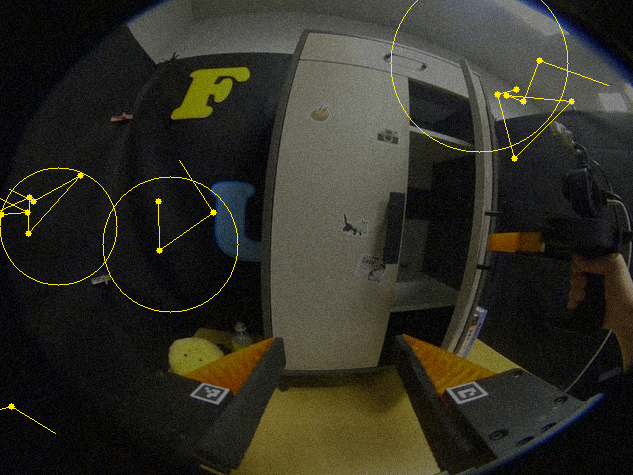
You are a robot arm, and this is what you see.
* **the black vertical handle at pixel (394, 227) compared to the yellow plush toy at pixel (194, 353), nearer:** The black vertical handle
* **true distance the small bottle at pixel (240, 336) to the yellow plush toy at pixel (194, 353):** 16.4 cm
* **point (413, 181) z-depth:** 73.2 cm
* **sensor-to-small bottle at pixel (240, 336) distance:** 55.8 cm
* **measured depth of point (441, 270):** 65.9 cm
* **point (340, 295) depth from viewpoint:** 44.5 cm
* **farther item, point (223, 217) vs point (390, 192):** Point (223, 217)
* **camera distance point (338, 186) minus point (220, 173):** -31.2 cm
